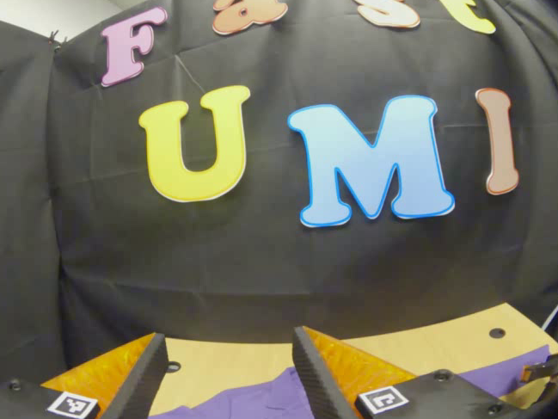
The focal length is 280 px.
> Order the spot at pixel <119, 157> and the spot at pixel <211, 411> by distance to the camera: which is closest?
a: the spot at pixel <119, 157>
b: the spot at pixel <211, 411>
b
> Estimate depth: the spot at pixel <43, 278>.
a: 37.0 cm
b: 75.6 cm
b
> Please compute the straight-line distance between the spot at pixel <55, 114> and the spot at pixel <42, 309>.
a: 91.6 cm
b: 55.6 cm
a
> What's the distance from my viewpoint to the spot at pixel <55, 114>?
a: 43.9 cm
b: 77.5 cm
b
